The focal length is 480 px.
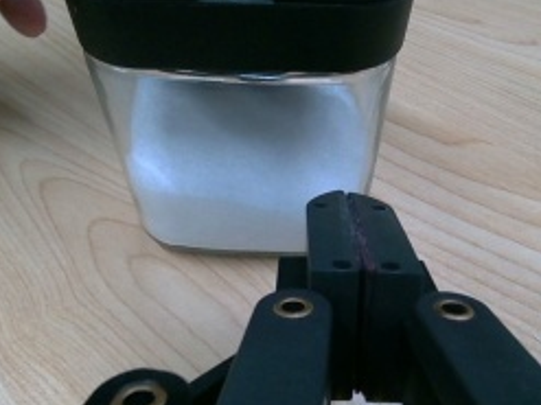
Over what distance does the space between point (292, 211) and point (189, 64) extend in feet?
0.14

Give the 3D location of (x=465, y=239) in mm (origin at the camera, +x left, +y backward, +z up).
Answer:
(-65, -152, -12)

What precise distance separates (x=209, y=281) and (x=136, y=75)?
0.217 feet

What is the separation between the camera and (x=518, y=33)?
248mm

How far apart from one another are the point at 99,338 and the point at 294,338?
85mm

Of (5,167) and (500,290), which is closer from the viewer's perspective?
(500,290)

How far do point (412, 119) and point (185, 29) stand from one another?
130 mm

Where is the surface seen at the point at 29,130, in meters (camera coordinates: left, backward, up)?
(0.094, -0.196, 0.028)

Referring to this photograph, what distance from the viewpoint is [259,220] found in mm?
125

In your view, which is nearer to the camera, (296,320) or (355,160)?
(296,320)

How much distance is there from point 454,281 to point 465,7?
195mm

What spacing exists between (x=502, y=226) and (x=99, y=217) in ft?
0.44

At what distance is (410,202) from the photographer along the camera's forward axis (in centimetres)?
16.4

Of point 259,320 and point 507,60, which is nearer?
point 259,320

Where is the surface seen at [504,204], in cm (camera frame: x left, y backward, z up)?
(-8.3, -16.3, -0.1)

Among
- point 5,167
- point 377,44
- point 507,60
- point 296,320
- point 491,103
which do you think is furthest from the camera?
point 507,60

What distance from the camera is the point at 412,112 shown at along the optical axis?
20.1 centimetres

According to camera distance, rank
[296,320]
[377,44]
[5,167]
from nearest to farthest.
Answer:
1. [296,320]
2. [377,44]
3. [5,167]

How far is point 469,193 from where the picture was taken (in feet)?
0.55

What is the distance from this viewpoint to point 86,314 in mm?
137

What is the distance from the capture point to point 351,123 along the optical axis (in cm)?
11.2

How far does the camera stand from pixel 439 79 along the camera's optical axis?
218 millimetres

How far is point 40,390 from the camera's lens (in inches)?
4.80
